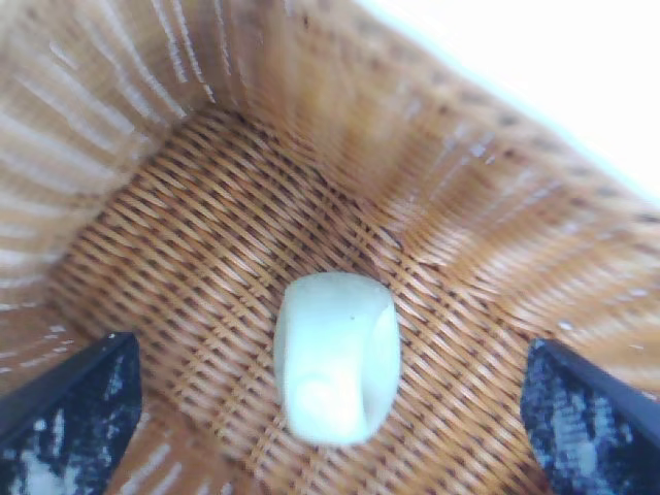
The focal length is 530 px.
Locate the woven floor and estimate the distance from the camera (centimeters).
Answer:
(187,259), 21.5 centimeters

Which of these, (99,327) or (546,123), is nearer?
(546,123)

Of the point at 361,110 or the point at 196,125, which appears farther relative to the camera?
the point at 196,125

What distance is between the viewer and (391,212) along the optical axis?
21.2cm

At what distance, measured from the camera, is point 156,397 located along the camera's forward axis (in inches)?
8.16

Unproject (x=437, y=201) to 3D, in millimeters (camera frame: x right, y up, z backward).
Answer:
(38, 12, -191)

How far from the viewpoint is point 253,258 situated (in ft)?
0.708

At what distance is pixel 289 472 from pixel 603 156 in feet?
0.512

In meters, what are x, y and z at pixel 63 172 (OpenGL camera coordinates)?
(-0.099, 0.023, -0.197)

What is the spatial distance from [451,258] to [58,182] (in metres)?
0.151

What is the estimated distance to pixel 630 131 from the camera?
0.225 m

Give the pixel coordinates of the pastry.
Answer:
[337,356]

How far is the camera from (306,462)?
205 millimetres

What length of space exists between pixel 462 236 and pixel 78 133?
0.144 metres

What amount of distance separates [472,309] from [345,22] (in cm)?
12.2

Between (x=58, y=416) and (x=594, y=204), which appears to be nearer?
(x=58, y=416)

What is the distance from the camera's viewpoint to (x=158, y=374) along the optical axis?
20.9cm

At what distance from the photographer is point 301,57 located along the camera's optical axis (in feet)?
0.567

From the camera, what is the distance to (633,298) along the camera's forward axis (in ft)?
0.560
